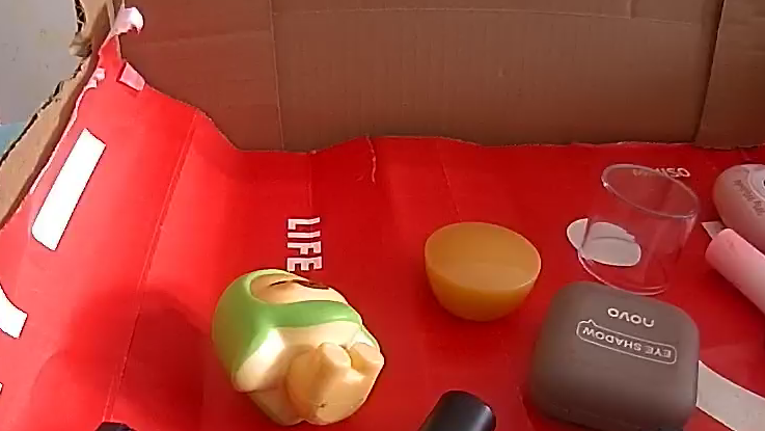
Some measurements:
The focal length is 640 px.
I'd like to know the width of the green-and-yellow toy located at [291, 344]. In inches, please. It's about 2 in across.
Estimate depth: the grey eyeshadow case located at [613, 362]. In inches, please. Somewhere near 6 in.
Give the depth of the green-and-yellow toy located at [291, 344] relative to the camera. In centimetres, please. It's 15 cm away.
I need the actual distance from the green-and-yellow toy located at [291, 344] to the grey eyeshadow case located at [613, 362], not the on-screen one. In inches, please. It comes to 3 in.
